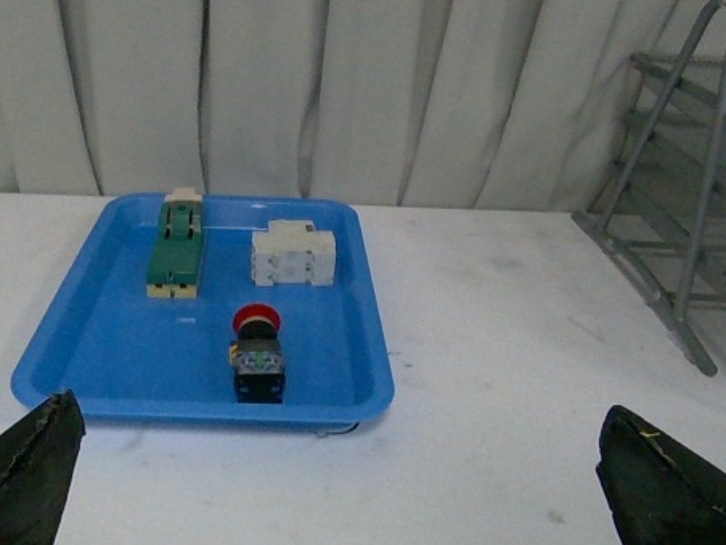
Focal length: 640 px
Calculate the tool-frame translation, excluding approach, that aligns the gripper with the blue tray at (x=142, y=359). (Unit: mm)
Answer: left by 110 mm and down by 245 mm
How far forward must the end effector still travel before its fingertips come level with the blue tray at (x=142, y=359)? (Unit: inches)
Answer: 12.6 in
